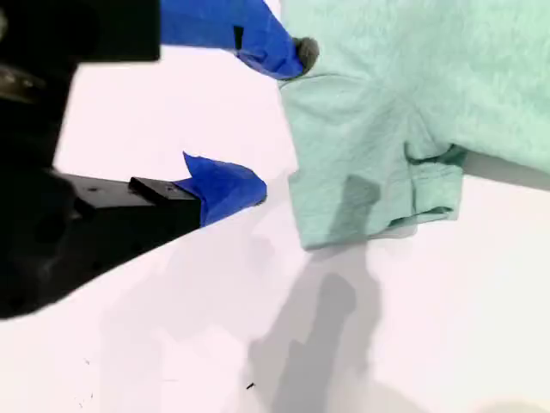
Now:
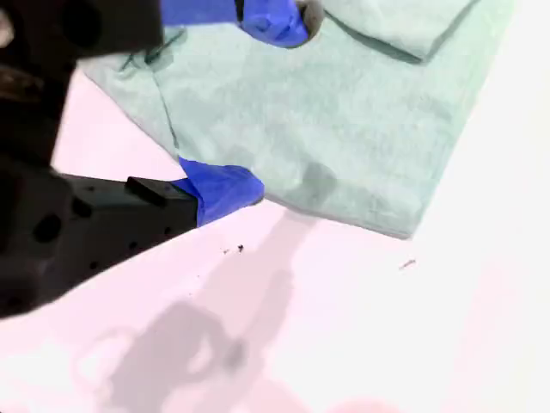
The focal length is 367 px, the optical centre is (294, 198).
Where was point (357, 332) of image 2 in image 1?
out of view
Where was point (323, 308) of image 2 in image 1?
out of view
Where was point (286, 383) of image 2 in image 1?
out of view
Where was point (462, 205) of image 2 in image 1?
out of view
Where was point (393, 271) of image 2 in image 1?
out of view
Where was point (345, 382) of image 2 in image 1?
out of view
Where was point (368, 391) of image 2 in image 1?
out of view
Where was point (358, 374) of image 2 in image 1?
out of view
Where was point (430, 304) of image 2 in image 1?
out of view
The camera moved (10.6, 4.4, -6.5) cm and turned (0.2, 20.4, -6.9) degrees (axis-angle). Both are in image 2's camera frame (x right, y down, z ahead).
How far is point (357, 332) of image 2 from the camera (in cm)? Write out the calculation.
In image 1: out of view, so can't triangulate
Depth ≈ 13.4 cm
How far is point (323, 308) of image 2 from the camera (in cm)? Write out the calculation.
In image 1: out of view, so can't triangulate
Depth ≈ 14.0 cm
